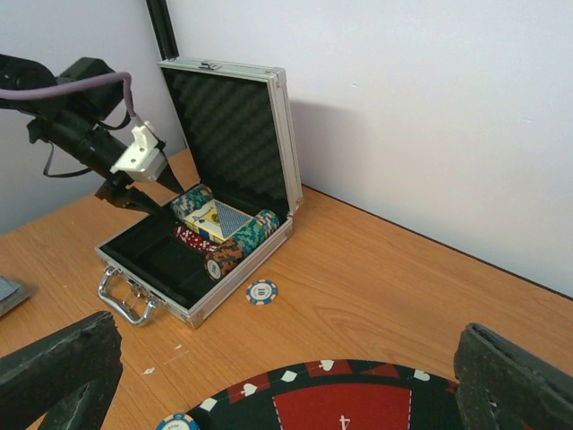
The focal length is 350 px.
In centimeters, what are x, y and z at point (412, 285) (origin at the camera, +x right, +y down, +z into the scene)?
(16.0, 9.1, 44.4)

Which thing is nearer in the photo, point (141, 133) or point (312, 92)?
point (141, 133)

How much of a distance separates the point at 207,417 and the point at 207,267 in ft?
0.608

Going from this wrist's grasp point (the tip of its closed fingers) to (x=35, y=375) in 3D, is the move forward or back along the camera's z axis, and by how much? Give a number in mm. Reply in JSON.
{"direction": "back", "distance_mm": 30}

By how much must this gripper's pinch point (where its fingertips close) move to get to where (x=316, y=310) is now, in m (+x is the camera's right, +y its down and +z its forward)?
(0.035, 0.085, 0.330)

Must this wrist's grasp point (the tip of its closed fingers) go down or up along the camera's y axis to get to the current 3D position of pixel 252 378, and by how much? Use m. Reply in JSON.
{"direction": "down", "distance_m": 0.138}

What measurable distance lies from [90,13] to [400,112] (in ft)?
1.907

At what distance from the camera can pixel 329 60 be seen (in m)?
0.494

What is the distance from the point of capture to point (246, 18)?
0.563 meters

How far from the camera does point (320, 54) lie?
0.501 m

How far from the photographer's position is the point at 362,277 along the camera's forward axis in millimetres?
462

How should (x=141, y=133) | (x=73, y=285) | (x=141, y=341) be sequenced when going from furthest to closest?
(x=73, y=285)
(x=141, y=133)
(x=141, y=341)

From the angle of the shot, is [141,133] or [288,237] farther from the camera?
[288,237]

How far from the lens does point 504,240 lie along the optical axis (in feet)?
1.482

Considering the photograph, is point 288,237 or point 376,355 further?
point 288,237

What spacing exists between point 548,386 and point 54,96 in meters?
0.488

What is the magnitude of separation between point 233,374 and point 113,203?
31.1 centimetres

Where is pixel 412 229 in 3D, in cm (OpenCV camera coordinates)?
(19.8, 2.6, 54.9)

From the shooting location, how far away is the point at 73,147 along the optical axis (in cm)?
43.7

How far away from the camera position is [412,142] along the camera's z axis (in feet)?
1.547

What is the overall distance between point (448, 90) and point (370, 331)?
293 mm

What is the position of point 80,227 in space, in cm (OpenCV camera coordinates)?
(-35.2, 2.5, 59.3)

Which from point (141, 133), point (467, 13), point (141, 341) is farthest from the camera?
point (141, 133)

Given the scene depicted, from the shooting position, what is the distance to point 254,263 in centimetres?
47.4

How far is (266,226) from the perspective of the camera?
0.500 meters

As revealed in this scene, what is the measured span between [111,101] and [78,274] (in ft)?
0.823

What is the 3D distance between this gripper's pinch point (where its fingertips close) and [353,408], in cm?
28.6
